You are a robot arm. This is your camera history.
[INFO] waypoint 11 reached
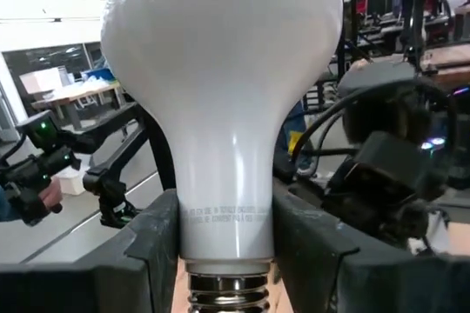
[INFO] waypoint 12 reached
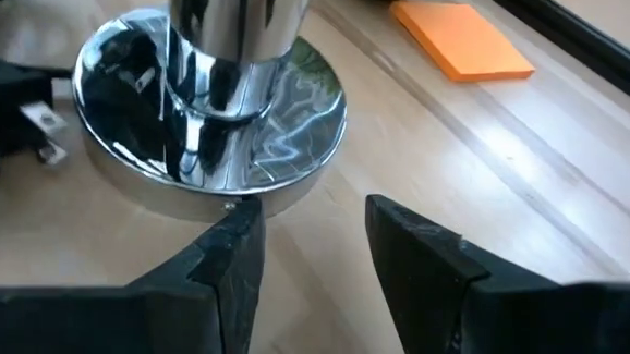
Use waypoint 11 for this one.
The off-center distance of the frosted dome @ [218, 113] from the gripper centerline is 3 mm left.
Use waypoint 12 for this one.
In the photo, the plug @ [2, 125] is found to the left of the gripper.
